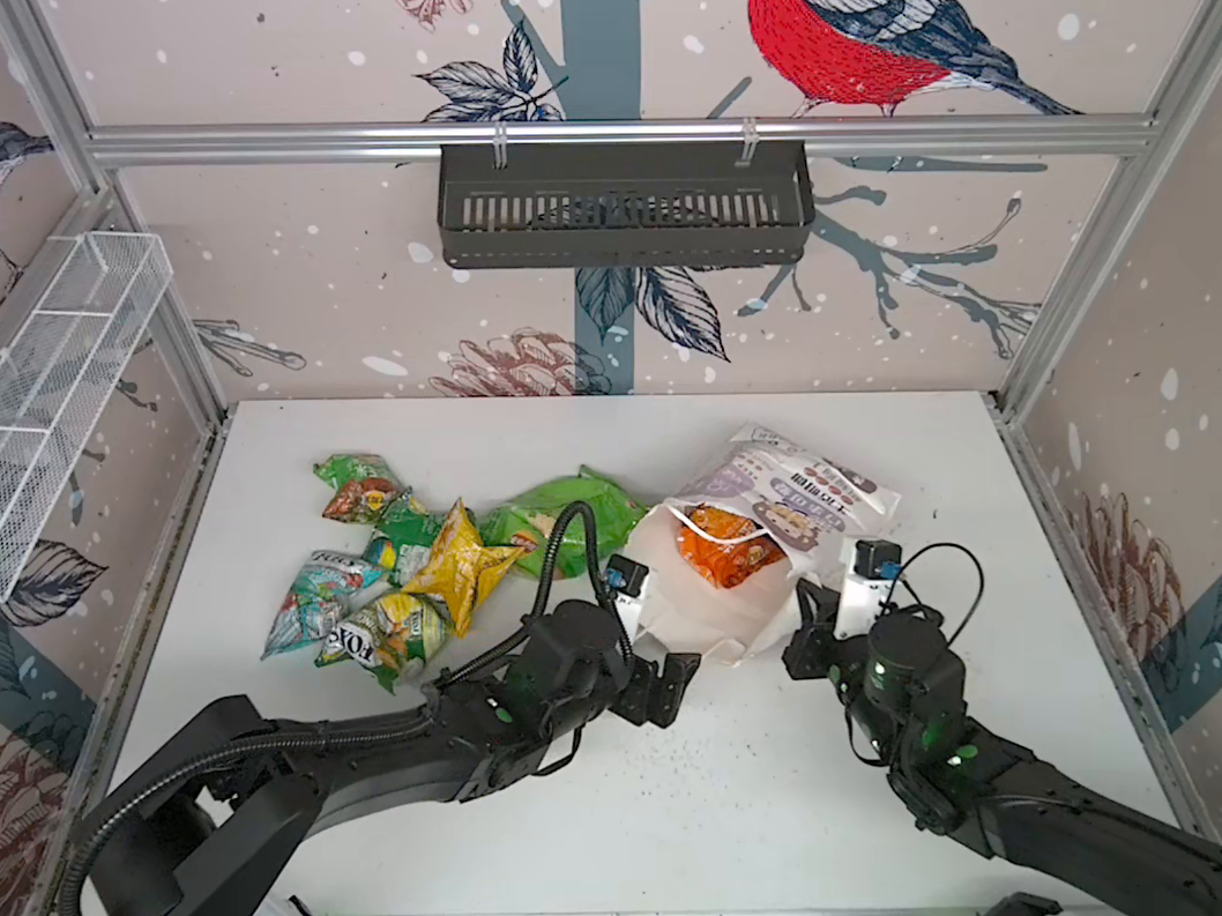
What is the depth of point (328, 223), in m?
1.058
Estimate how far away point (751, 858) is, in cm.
84.0
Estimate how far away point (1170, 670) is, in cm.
95.0
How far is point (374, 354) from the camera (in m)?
1.208
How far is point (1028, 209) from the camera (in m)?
1.037
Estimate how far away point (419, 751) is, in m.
0.563
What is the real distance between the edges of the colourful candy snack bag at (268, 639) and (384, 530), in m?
0.181
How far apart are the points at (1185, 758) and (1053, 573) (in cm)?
23.8
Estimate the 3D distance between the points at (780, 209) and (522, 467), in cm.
46.0
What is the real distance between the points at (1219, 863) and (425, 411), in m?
1.015
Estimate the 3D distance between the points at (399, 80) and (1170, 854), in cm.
94.4
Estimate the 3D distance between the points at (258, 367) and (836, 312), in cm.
82.6
